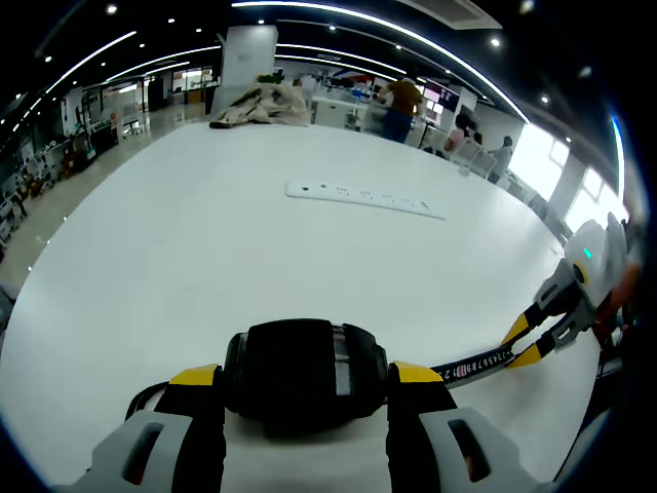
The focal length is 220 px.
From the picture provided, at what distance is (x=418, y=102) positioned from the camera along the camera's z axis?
1926mm

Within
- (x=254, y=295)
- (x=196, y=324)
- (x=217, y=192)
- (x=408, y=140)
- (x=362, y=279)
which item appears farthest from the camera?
(x=408, y=140)

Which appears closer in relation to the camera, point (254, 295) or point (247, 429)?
point (247, 429)

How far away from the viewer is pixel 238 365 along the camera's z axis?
77 millimetres

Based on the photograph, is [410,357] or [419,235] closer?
[410,357]

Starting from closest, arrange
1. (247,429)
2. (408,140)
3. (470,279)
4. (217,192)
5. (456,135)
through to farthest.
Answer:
(247,429)
(470,279)
(217,192)
(456,135)
(408,140)

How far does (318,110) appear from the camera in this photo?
2.40m

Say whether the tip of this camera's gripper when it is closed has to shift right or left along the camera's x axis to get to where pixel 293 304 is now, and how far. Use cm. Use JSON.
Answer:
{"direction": "left", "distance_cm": 2.3}

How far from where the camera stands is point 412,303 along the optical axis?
21.0cm

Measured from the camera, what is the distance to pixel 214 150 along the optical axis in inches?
16.79

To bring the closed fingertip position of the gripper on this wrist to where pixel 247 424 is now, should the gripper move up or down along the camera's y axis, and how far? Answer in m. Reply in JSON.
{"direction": "down", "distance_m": 0.054}

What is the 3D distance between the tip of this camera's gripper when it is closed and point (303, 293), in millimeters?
89

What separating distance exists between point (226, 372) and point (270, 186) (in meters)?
0.30

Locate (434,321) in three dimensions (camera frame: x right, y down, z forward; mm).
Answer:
(124, 64, 197)

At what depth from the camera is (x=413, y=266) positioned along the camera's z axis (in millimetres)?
250

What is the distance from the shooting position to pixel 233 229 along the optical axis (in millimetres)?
244

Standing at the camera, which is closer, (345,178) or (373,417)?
(373,417)

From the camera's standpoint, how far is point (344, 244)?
0.838 feet

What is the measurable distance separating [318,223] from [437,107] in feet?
12.10

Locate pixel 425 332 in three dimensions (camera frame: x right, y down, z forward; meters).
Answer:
(0.108, 0.071, 0.187)

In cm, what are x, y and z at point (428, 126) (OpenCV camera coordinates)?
(175.6, -206.5, 259.3)

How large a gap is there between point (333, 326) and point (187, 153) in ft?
1.71

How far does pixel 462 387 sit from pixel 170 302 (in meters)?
0.28

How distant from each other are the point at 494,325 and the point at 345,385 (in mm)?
260

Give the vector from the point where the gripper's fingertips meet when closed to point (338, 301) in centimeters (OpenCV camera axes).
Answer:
(1.7, -2.1, 8.2)

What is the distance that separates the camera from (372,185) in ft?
1.29

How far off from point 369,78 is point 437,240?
17.485 ft
